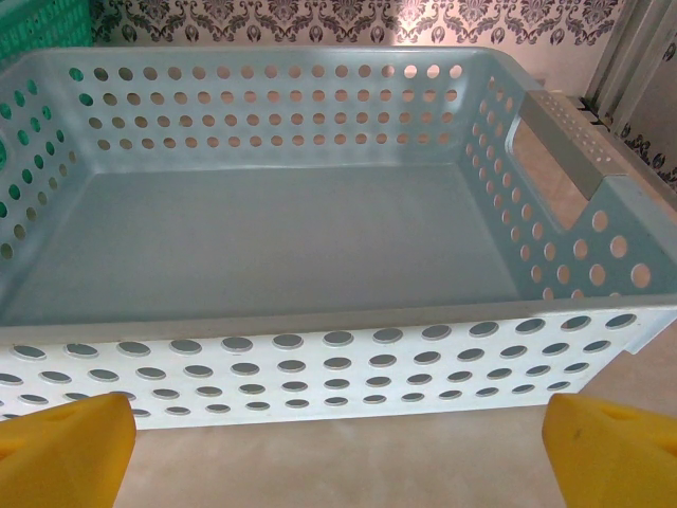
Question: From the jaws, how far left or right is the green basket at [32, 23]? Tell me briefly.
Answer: 19.2 cm to the left or so.

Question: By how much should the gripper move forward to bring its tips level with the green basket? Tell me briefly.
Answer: Estimated 22.9 cm.

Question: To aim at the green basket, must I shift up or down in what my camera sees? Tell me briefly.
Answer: Needs to go up.

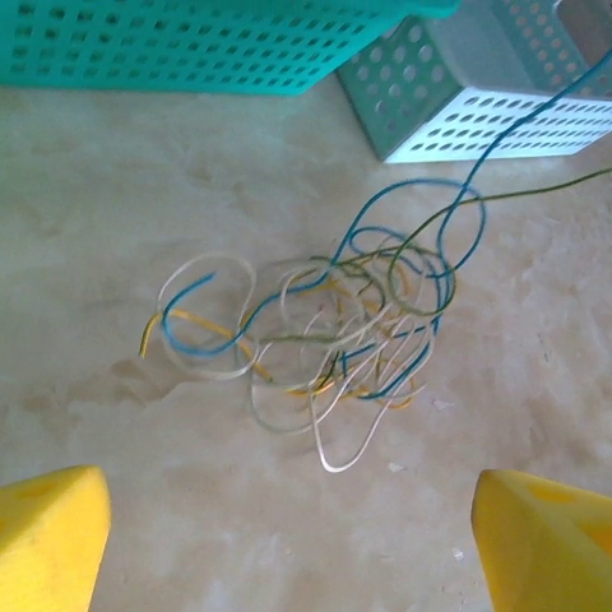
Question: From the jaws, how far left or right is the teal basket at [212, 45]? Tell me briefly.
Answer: 3.9 cm to the left or so.

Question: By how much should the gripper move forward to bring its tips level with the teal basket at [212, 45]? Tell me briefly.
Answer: Estimated 20.7 cm.

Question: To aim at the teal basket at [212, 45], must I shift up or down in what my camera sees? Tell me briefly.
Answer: Needs to go up.

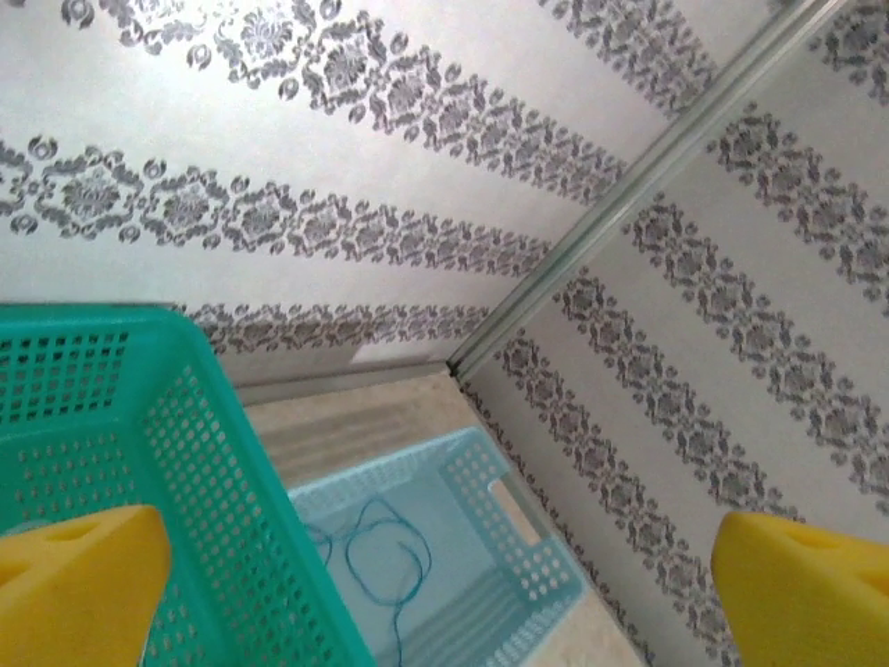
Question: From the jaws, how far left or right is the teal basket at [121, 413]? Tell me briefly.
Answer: 26.6 cm to the left or so.

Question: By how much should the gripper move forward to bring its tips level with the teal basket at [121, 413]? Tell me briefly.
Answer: Estimated 30.9 cm.

